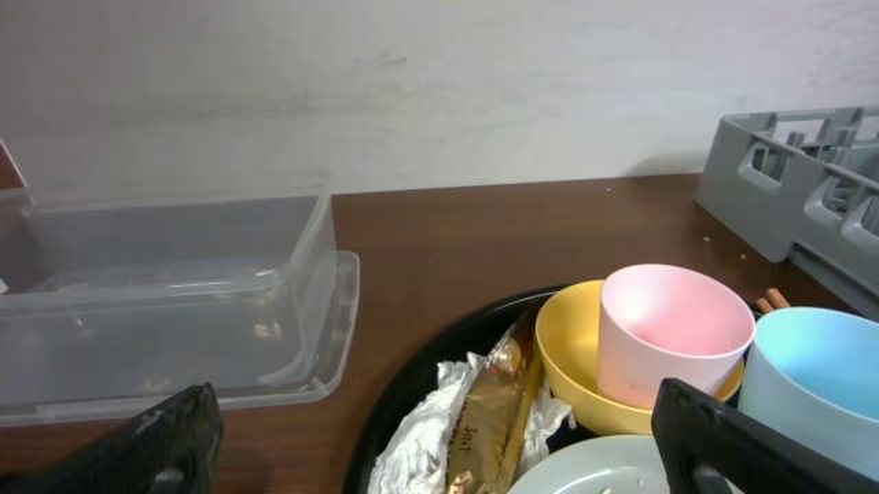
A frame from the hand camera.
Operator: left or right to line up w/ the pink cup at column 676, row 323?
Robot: right
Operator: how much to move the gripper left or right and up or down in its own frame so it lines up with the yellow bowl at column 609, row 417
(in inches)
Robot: 3.7 in right; 4.7 in down
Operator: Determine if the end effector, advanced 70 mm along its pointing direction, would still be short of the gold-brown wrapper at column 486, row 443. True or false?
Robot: true
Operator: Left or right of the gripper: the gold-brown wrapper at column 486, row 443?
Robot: right
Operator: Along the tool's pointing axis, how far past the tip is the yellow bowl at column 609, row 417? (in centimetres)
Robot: 10.9 cm
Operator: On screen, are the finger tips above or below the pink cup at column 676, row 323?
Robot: below
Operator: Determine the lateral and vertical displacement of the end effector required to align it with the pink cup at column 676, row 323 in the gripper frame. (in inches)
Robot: 5.8 in right; 3.6 in down
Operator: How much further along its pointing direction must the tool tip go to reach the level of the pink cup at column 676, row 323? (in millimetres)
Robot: 159 mm
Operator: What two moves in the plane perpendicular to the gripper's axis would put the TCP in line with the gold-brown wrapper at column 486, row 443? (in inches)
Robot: 1.0 in right; 5.1 in down
